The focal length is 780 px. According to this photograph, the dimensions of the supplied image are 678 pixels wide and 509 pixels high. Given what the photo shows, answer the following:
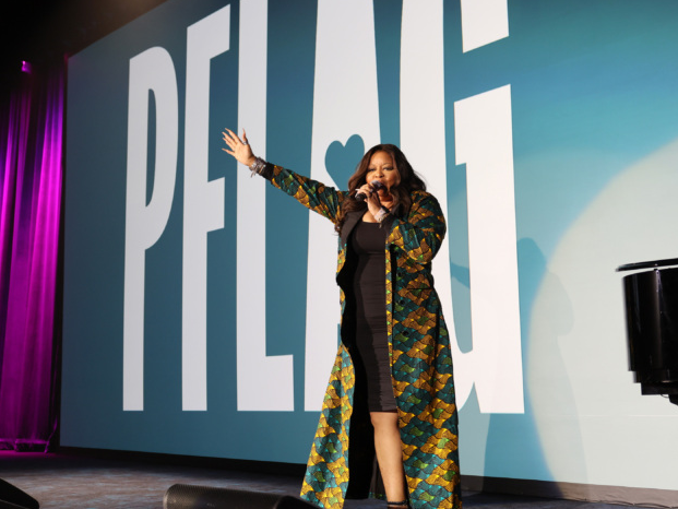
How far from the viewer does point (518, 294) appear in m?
3.48

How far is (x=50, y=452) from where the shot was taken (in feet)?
21.5

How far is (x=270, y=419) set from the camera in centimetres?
460

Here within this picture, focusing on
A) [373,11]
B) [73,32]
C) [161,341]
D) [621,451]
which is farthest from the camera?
[73,32]

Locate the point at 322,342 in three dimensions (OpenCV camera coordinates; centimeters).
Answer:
(-9, 49, 431)

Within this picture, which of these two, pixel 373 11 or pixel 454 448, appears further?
pixel 373 11

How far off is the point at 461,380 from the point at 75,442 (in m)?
3.85

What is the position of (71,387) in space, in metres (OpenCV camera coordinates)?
(-2.17, 1.08, 6.36)

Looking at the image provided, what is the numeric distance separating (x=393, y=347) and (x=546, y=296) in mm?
1388

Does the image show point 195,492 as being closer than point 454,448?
Yes

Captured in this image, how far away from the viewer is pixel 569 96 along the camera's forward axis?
11.3 feet

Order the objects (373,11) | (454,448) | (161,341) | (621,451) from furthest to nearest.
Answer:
(161,341), (373,11), (621,451), (454,448)

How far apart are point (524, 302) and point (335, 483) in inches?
59.4

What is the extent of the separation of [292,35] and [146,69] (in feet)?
5.35

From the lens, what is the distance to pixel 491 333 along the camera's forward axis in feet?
11.6

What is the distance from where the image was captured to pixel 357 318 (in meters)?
2.35

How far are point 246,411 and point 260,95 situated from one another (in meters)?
1.97

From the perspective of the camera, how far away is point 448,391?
2272mm

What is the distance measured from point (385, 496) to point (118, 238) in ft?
13.9

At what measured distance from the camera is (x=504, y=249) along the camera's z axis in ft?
11.6

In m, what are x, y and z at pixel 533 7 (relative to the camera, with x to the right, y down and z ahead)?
(0.90, -1.15, 3.60)

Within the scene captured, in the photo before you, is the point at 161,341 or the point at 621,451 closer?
the point at 621,451

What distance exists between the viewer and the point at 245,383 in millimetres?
4770
